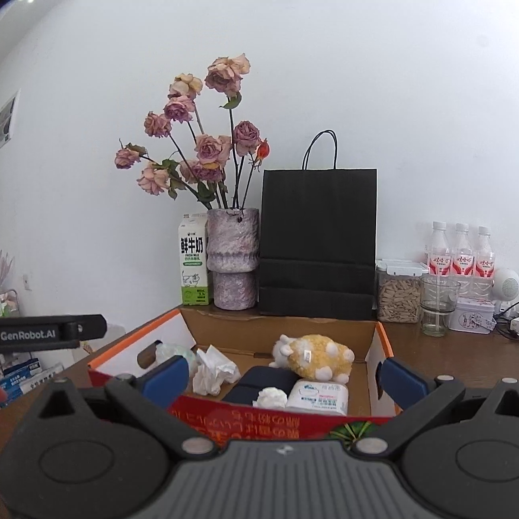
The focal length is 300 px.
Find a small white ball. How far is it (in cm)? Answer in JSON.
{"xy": [272, 398], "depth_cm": 27.0}
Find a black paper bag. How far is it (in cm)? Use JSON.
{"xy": [318, 244], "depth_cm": 62.3}
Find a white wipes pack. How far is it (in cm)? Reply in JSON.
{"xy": [319, 397], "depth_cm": 28.8}
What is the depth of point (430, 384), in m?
0.093
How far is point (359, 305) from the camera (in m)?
0.622
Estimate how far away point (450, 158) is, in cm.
59.6
